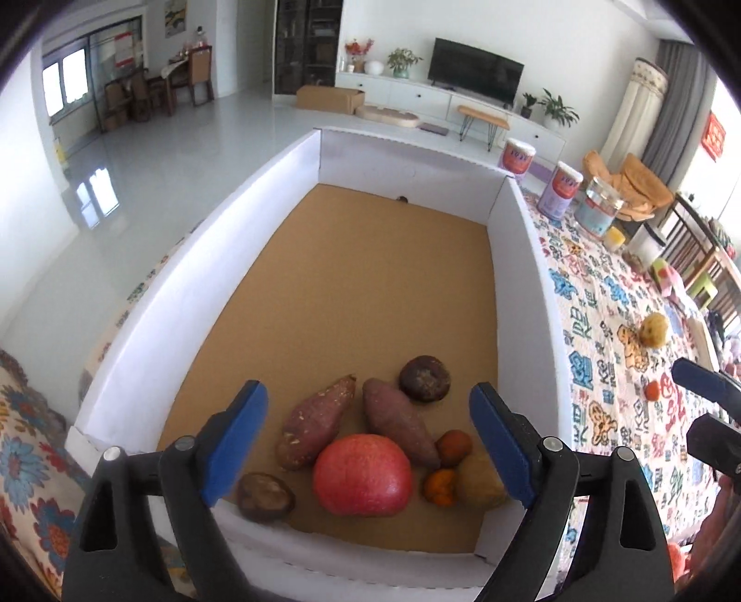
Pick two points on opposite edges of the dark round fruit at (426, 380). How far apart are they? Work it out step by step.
Actual size ≈ 4.4 cm
Edge pixels: (406, 362), (444, 397)
Size in pixels = √((444 − 406)² + (397 − 362)²) = 52 px
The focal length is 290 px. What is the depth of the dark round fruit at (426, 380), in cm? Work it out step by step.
Depth = focal length × actual size ÷ size in pixels = 290 × 4.4 ÷ 52 = 24.5 cm
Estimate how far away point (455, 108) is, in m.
2.126
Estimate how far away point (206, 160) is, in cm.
161.0
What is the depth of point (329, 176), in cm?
41.8
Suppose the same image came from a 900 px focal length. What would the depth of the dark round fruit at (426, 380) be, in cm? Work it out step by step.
Depth = focal length × actual size ÷ size in pixels = 900 × 4.4 ÷ 52 = 76.2 cm
